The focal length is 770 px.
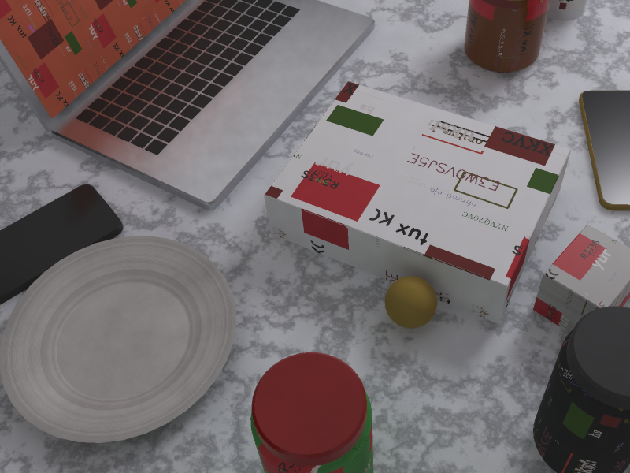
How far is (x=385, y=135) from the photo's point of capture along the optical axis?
2.309ft

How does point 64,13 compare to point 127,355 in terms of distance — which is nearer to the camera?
point 127,355

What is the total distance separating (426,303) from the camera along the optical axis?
61.6 centimetres

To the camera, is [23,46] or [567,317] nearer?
[567,317]

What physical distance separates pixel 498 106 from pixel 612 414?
41.1cm

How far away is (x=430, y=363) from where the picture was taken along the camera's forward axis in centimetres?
62.3

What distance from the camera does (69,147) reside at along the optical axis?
2.638ft

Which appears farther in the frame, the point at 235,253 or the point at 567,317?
the point at 235,253

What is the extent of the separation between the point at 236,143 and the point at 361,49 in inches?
7.85

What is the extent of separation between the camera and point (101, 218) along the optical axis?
73.0 centimetres

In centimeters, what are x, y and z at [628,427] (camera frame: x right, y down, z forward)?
(19.2, 11.7, 47.3)

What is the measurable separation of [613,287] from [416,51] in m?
0.38

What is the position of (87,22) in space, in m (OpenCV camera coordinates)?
(-0.239, -0.224, 0.810)

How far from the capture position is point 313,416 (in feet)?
1.51

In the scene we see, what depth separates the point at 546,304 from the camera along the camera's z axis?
0.63 meters

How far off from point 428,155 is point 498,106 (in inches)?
6.13

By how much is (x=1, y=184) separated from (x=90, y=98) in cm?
13.3

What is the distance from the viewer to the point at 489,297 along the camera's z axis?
2.030 feet

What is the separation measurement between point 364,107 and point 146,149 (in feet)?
0.73

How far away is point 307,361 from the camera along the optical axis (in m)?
0.48

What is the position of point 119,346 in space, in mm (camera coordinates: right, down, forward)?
(-164, 92, 648)

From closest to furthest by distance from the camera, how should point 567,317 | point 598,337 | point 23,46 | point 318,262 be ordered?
point 598,337
point 567,317
point 318,262
point 23,46

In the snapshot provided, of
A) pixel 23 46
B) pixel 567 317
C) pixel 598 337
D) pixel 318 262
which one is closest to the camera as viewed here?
pixel 598 337
